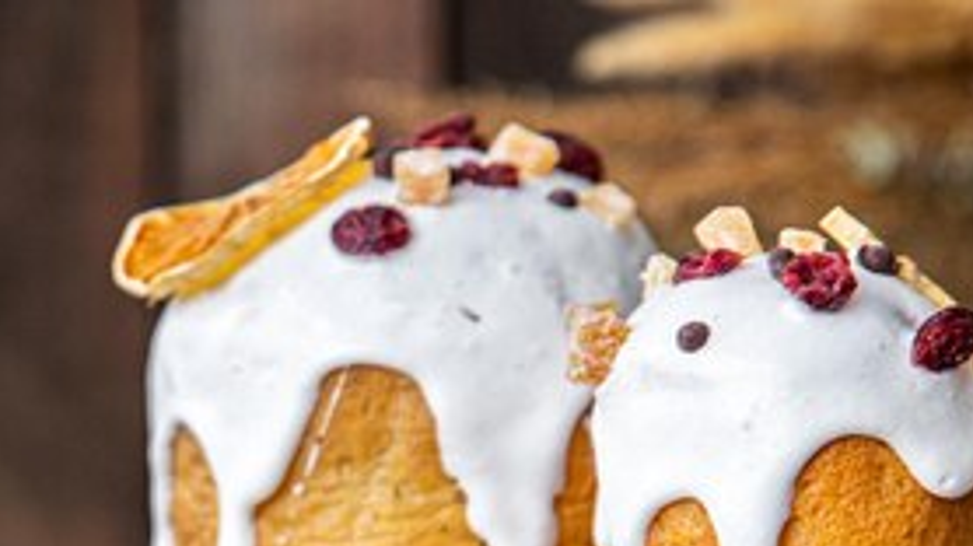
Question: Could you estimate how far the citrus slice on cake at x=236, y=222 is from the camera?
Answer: ~947 millimeters.

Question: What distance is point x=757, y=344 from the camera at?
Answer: ~864 millimeters.

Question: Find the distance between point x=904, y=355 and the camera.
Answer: ~863 millimeters.

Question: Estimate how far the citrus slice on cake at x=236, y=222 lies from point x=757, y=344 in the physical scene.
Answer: ~139 millimeters.

